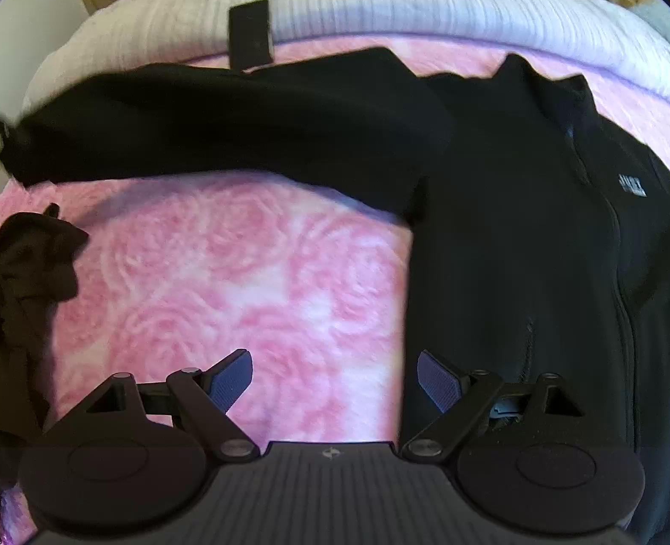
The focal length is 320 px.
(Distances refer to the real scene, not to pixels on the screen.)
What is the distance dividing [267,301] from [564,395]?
190 millimetres

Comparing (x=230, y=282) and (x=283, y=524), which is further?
(x=230, y=282)

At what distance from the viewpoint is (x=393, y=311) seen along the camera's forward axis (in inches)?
8.44

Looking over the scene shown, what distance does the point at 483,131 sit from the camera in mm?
289

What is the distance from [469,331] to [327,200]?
152 mm

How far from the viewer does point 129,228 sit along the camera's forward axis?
0.260m

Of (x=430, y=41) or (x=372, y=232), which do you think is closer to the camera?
(x=372, y=232)

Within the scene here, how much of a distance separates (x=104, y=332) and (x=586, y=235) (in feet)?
1.437

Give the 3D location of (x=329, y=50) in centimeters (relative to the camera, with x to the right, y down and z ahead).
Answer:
(-1.0, -35.4, 41.6)

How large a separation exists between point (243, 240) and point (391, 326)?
132 millimetres

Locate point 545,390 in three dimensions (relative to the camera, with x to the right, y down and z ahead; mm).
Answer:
(62, 34, 73)

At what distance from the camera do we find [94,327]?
21.3 centimetres

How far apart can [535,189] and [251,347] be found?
283 mm

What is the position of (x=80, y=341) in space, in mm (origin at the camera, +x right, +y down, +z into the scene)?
(-223, 57, 207)

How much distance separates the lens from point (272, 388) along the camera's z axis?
193 mm

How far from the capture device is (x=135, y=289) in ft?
0.748

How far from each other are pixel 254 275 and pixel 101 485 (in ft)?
0.651

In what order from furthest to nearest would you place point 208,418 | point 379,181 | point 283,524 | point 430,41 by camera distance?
point 430,41
point 379,181
point 208,418
point 283,524

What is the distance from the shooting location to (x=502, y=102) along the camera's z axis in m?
0.319

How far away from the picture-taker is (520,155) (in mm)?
273

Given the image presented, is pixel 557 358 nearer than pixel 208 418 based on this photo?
No

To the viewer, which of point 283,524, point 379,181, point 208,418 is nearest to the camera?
point 283,524

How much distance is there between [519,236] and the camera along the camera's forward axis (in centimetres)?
22.7
